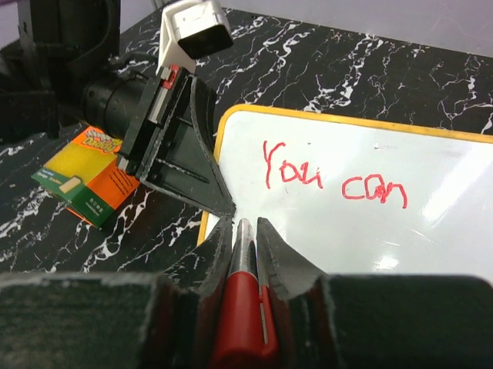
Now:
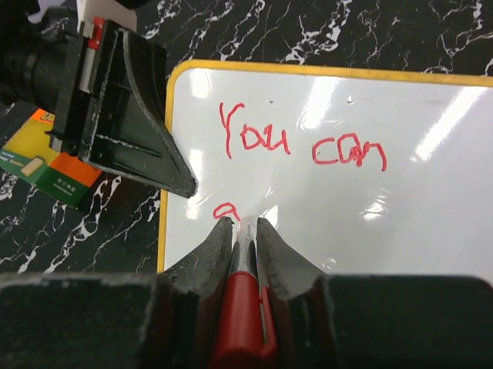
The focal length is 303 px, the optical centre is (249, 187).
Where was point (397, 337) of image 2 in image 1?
on the gripper
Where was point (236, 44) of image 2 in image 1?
[259, 94]
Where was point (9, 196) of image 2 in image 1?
[35, 212]
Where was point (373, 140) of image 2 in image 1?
[395, 181]
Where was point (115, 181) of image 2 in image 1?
[139, 206]
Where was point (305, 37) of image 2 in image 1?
[321, 92]
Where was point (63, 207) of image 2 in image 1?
[87, 226]
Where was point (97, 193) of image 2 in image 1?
[121, 216]
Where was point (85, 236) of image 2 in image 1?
[106, 255]
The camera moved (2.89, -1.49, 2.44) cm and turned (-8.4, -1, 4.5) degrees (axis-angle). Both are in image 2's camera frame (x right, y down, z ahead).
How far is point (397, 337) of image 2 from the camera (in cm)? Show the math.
Same point in image 1: it moves with the camera, so can't triangulate
Depth: about 3.0 cm
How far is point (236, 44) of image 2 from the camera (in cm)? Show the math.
Same point in image 1: (259, 94)
Lens distortion: small
Without the rotation = (259, 94) rotated by (8.4, 1, -4.5) degrees = (255, 42)
Parallax in x = 255 - 236 = 19 px
Pixels from centre = 255 - 249 = 6 px
Depth = (focal length * move right - pixels from centre * move ahead) / parallax = (303 * 2.89 - 6 * 2.44) / 19 = (875.67 - 14.64) / 19 = 861.03 / 19 = 45.3 cm
